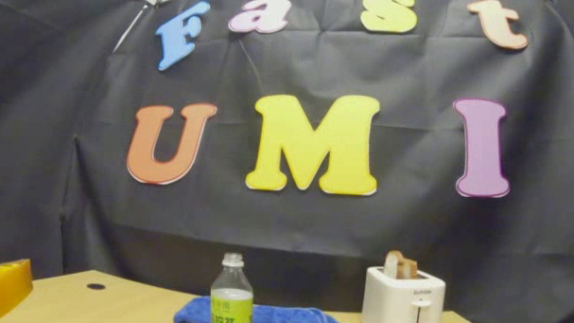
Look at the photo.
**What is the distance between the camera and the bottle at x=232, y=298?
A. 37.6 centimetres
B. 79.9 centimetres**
A.

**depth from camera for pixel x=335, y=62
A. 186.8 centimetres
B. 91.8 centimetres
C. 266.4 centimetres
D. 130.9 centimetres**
B.

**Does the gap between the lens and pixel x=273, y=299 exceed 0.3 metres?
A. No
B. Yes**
B.

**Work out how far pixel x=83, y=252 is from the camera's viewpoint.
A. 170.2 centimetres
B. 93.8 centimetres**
B.

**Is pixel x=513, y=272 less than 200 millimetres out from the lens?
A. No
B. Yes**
A.

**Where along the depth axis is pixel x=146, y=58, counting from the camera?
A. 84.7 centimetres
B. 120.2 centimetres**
B.

